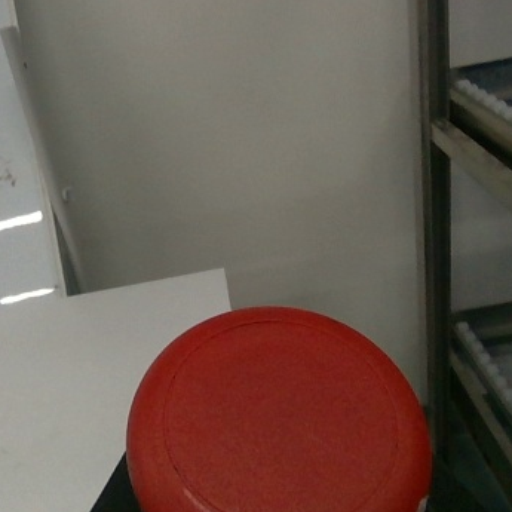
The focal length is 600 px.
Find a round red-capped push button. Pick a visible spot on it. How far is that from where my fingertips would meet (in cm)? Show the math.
Where the fingertips would meet: pixel (261, 420), depth: about 10.0 cm
Round red-capped push button: pixel (279, 441), depth: about 6.8 cm
Ahead = object depth - fingertip depth = 6.8 - 10.0 = -3.2 cm
Right of the fingertips: about -0.1 cm
Down from the fingertips: about -0.5 cm
Total distance = sqrt(ahead^2 + right^2 + down^2) = sqrt((-3.2)^2 + (-0.1)^2 + (-0.5)^2) = 3.2 cm
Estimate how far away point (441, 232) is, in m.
1.09
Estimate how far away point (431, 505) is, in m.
0.07
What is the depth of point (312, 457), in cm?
6.7
